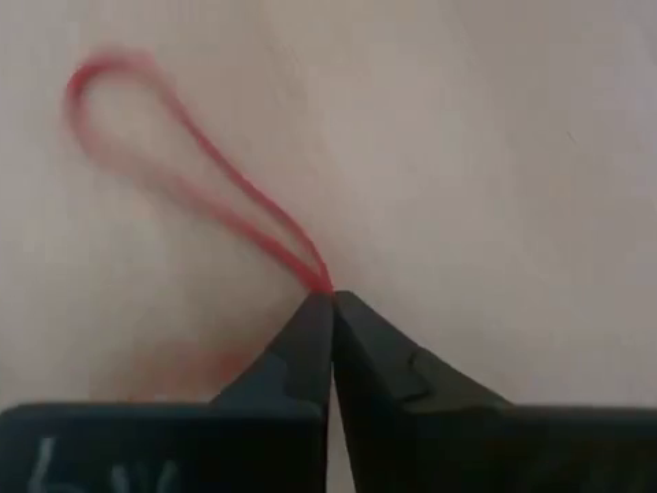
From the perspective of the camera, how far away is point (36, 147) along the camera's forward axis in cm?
10.1

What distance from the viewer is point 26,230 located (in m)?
0.099

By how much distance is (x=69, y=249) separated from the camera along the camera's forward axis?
0.327 ft

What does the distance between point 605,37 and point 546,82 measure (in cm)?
2.2

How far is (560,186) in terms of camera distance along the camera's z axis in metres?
0.120

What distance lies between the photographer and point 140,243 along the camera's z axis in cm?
10.2

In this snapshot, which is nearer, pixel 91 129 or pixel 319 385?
pixel 319 385

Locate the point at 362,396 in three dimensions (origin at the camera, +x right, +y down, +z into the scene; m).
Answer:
(0.006, 0.026, 0.078)

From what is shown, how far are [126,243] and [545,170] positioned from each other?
107 millimetres

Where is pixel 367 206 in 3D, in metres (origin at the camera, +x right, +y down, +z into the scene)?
(0.009, -0.010, 0.112)

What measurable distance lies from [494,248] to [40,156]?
0.114 meters

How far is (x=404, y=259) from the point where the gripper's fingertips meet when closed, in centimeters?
2.4

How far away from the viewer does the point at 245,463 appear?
0.111 ft

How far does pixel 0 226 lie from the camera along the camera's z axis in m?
0.098

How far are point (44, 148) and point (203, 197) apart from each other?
0.132ft

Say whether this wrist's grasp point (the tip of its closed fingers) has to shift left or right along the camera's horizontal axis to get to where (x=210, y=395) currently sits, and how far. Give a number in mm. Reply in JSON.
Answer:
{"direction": "left", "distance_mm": 28}

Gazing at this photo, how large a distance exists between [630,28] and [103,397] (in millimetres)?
165

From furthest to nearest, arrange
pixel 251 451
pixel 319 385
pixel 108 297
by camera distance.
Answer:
pixel 108 297, pixel 319 385, pixel 251 451

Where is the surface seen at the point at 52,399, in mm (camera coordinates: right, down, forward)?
(-63, 35, 96)

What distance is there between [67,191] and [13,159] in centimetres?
1.5

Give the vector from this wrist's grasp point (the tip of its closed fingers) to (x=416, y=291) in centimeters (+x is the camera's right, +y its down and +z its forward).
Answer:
(2.1, -0.8, 0.2)

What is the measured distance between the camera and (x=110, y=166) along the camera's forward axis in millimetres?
103

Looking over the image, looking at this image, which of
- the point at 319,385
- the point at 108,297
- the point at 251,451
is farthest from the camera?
the point at 108,297

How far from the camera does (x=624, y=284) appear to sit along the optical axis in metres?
0.120

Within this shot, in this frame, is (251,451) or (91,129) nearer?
(251,451)

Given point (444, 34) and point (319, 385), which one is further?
point (444, 34)

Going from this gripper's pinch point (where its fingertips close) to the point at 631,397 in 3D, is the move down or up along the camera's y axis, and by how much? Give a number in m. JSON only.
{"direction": "down", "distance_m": 0.019}
